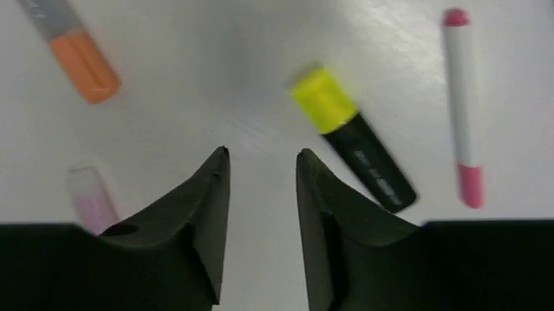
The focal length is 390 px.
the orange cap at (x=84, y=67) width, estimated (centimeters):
2
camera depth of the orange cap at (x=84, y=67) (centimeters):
23
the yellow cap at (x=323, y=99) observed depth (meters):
0.22
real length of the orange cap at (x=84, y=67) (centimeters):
5
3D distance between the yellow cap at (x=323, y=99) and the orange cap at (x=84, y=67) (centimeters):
14
